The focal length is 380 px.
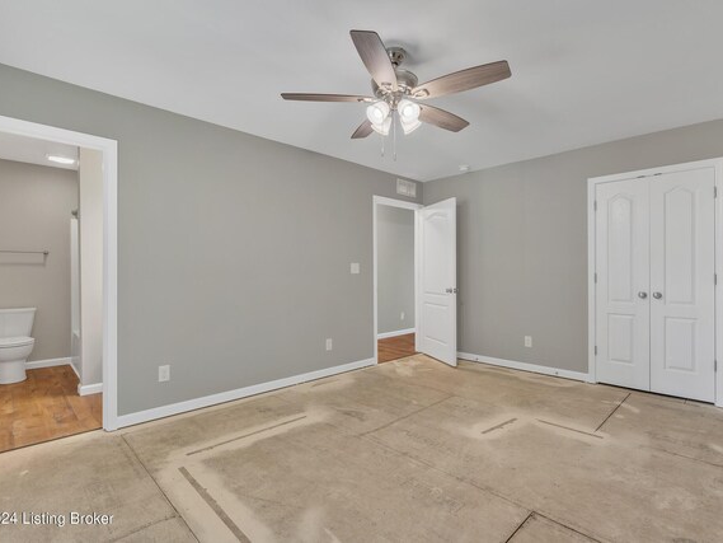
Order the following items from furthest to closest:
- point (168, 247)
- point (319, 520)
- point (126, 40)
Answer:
1. point (168, 247)
2. point (126, 40)
3. point (319, 520)

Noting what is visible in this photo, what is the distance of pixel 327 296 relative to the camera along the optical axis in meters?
4.27

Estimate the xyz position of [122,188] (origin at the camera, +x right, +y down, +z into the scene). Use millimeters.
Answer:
(-1809, -627, 2937)

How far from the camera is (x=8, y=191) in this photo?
4.49m

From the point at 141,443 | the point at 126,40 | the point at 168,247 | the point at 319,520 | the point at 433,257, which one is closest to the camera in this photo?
the point at 319,520

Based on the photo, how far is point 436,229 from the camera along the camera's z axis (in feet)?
16.4

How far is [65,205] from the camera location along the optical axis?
15.8 ft

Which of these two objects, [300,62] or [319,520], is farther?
[300,62]

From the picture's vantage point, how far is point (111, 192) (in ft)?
9.47

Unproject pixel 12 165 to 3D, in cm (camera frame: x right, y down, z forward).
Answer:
(-403, -122, 452)

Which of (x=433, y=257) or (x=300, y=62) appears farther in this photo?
(x=433, y=257)

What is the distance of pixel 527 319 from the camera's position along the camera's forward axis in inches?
172

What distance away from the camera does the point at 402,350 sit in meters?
5.56

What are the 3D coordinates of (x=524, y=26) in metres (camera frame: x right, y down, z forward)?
(0.88, -1.32, 1.98)

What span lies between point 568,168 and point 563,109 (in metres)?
1.22

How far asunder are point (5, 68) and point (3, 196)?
2702 millimetres

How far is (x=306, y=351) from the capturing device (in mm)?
4065

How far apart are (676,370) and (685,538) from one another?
2.31 metres

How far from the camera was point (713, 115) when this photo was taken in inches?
121

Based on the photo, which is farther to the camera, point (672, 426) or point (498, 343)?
point (498, 343)

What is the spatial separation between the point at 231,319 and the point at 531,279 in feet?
10.9

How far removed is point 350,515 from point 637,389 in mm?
3283

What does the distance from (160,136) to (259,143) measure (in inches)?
34.9
